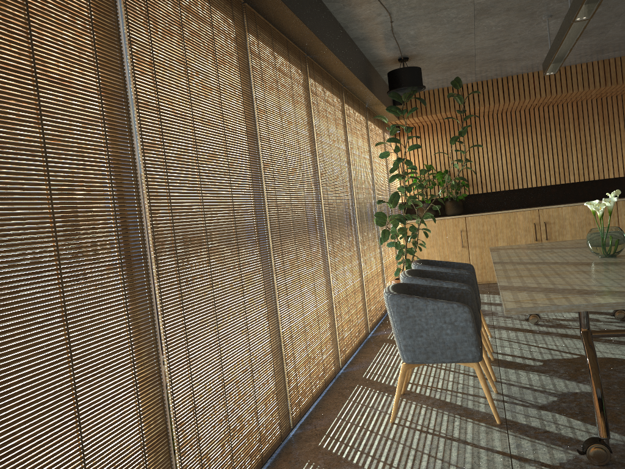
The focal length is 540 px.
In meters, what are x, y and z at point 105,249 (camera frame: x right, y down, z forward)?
(-0.82, 0.06, 2.14)

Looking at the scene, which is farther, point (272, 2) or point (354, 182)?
point (354, 182)

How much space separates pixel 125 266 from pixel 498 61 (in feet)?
23.5

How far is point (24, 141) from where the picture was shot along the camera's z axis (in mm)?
1809

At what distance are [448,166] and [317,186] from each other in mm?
6172

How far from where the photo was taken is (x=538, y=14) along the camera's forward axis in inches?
237

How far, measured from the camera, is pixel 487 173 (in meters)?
10.2

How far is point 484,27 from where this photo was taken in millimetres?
6289

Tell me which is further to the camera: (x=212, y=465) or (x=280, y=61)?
(x=280, y=61)

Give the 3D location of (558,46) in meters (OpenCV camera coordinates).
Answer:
(2.36, -1.80, 5.20)

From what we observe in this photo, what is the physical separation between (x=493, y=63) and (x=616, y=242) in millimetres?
4498

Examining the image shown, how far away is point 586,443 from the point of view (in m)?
2.99

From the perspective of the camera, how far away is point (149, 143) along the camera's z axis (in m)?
2.51

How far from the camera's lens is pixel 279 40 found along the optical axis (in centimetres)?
446

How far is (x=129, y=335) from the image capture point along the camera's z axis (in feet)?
7.32

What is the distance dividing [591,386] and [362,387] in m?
2.07

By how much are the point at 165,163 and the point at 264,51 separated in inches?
72.6

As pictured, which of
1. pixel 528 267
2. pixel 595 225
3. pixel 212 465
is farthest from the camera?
pixel 595 225

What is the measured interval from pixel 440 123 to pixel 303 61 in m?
6.16

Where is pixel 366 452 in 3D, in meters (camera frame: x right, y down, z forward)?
(0.34, 1.39, 3.44)

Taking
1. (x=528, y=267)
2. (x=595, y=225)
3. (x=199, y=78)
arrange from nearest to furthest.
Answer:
(x=199, y=78) < (x=528, y=267) < (x=595, y=225)

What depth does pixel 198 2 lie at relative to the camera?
3131 mm
